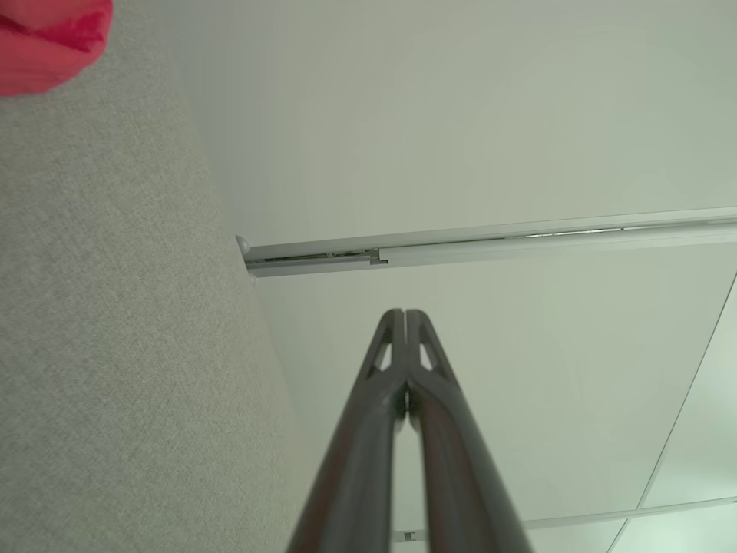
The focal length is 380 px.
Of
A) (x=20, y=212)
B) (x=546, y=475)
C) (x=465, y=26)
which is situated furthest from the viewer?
(x=546, y=475)

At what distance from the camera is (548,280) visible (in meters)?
0.735

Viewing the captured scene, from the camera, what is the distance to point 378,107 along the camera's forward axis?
60.7 centimetres

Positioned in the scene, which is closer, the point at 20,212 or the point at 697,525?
the point at 20,212

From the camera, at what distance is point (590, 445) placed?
96.7 centimetres

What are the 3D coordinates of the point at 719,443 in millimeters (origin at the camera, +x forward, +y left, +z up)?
(970, -1062, -507)

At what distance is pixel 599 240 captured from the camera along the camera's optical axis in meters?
0.681

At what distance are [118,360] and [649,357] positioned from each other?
1.025m

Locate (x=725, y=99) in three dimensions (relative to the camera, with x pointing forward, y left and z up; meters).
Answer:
(0.553, -0.593, 0.300)

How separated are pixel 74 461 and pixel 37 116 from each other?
0.154 metres

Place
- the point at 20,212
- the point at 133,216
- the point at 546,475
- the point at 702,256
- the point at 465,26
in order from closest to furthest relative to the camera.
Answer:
the point at 20,212, the point at 133,216, the point at 465,26, the point at 702,256, the point at 546,475

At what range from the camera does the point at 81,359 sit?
0.605 feet

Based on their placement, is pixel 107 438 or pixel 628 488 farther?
pixel 628 488

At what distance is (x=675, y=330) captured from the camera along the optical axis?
0.781 metres

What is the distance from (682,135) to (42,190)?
0.825 metres

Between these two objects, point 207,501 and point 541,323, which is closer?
point 207,501

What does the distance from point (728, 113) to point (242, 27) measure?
792 mm

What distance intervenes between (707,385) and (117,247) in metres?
1.250

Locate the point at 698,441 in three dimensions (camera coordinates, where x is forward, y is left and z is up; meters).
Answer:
(0.965, -0.978, -0.490)

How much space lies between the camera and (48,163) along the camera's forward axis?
18.2 cm

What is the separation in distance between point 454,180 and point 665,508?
138.1 centimetres

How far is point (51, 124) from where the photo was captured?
0.613 feet

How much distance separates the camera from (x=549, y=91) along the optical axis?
22.76 inches
